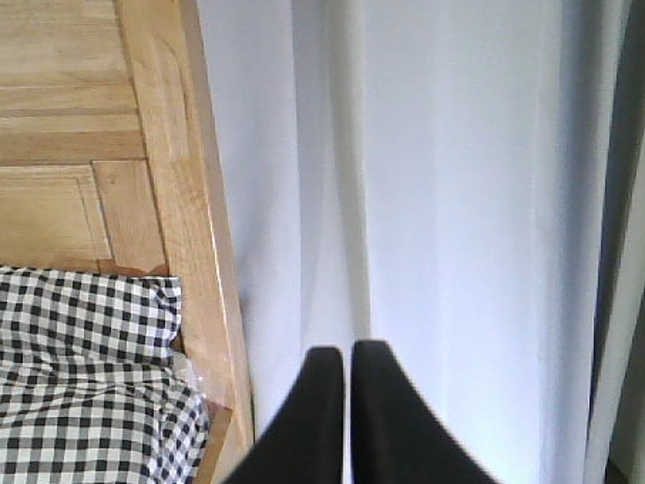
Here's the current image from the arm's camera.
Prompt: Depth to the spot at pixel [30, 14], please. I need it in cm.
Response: 70.7 centimetres.

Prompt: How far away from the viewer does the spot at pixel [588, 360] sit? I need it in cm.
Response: 105.4 centimetres.

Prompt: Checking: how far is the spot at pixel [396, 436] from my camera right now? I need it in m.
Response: 0.088 metres.

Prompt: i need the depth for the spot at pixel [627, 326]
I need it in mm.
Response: 1024 millimetres.

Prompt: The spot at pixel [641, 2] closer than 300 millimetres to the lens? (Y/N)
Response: N.

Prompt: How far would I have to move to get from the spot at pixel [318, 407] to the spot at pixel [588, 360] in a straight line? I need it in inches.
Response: 41.3 inches.

